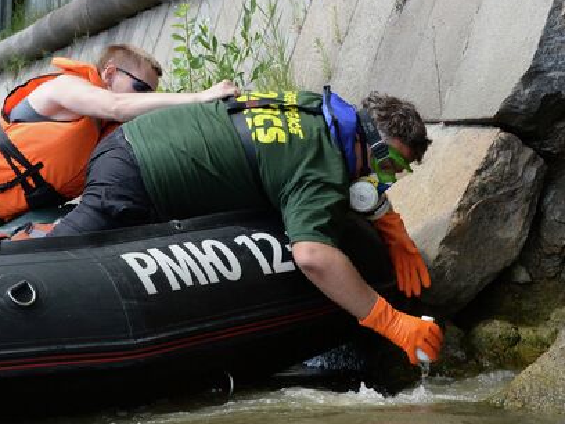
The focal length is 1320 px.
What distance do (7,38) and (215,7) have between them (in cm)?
711

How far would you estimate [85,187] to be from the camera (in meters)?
5.12

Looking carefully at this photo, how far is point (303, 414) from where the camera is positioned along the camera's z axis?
4304 mm

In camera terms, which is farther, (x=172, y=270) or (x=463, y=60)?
(x=463, y=60)

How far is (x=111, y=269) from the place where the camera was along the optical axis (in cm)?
455

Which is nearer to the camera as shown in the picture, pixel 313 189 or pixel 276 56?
pixel 313 189

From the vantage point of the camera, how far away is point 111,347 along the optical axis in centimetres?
443

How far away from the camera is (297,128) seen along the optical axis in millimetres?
4774

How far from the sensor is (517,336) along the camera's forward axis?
520cm

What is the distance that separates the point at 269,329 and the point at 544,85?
1.40m

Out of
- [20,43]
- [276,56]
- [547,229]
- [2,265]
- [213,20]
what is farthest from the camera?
[20,43]

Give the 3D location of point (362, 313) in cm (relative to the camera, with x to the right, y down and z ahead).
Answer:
(28, 36, 464)

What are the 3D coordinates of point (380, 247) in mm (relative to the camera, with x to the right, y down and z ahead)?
(372, 135, 5047)

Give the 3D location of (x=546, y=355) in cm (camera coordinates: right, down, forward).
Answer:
(86, 47, 433)

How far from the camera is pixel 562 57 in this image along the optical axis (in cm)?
501

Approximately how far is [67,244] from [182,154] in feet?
1.84

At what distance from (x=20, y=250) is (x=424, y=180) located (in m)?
1.74

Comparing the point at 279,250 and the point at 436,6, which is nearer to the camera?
the point at 279,250

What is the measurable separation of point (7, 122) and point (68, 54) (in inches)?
293

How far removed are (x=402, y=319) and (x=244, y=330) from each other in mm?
562

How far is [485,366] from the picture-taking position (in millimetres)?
5164

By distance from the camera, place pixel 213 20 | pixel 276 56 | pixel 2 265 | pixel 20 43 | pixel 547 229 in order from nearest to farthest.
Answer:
pixel 2 265, pixel 547 229, pixel 276 56, pixel 213 20, pixel 20 43

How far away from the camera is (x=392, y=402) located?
4.56 m
